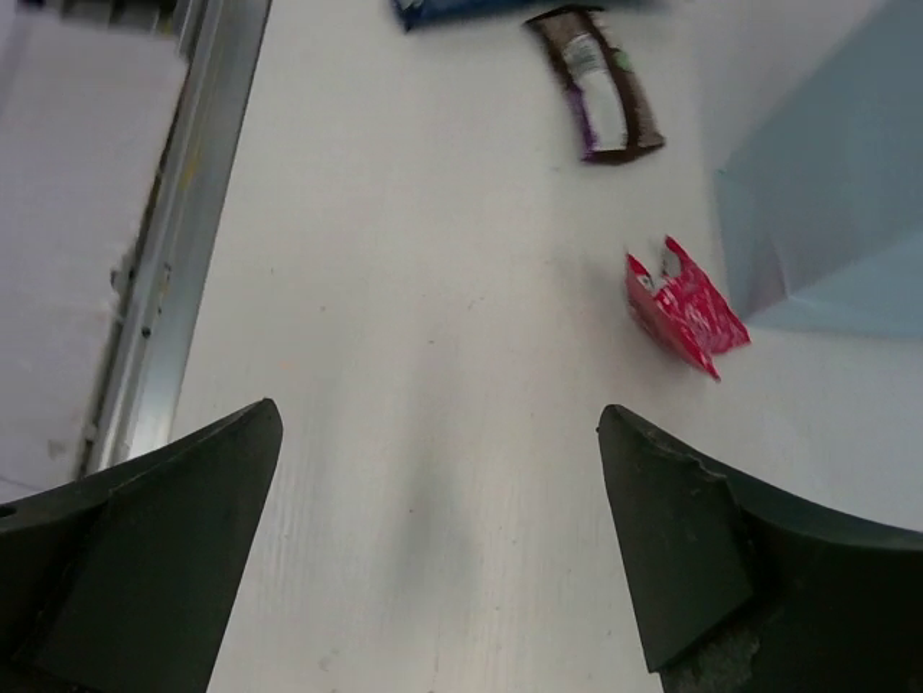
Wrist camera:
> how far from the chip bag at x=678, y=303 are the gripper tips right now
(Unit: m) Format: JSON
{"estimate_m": 0.217}
